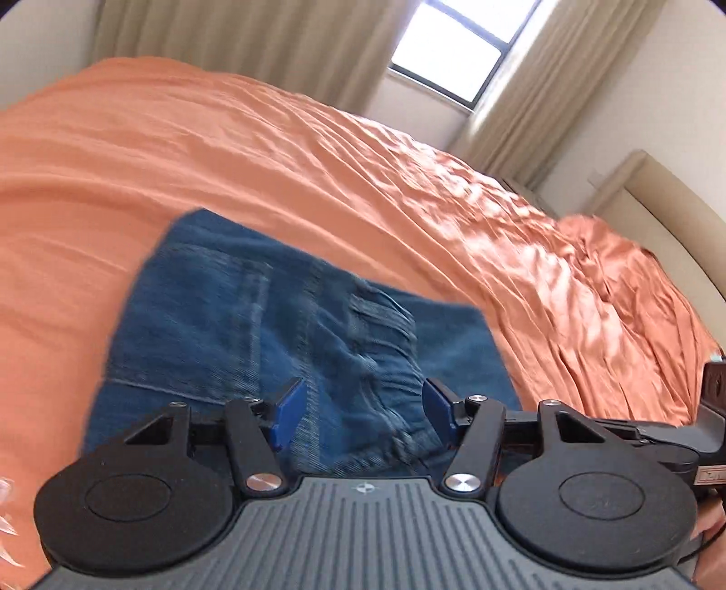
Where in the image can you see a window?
[448,49]

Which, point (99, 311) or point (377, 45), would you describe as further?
point (377, 45)

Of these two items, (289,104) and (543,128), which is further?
(543,128)

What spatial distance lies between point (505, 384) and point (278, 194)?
1.218 feet

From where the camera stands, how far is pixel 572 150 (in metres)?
1.621

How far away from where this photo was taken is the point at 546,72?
1.257 metres

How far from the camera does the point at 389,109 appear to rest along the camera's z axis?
148.6 centimetres

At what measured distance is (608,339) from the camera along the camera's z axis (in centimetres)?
65.4

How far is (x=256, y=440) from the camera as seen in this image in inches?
3.01

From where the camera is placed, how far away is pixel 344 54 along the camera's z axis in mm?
1172

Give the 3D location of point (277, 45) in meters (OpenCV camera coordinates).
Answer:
(-0.361, -1.072, 1.084)

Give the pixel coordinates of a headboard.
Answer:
[671,204]

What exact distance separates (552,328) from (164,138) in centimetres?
70.3

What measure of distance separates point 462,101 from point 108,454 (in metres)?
1.996

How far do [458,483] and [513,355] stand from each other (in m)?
0.412

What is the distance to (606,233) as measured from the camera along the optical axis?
111.1 centimetres

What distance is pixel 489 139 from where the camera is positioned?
1.535 m

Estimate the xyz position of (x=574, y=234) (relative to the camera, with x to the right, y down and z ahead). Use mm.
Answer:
(836, -273, 1158)

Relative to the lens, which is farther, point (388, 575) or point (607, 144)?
point (607, 144)
